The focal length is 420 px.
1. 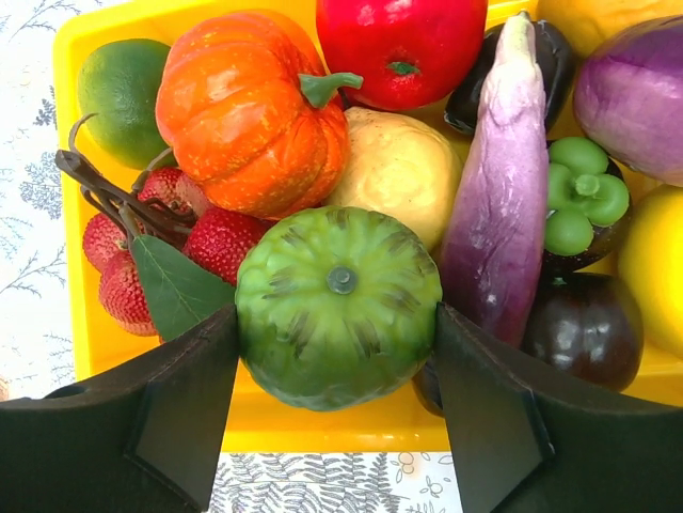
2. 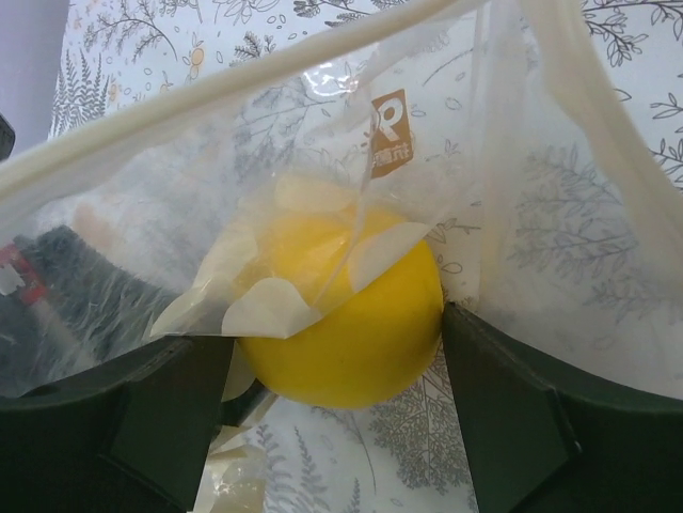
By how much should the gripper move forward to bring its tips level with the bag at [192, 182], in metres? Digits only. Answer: 0.129
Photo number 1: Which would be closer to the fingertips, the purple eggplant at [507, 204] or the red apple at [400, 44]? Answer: purple eggplant
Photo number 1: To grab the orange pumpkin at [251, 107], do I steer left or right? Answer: left
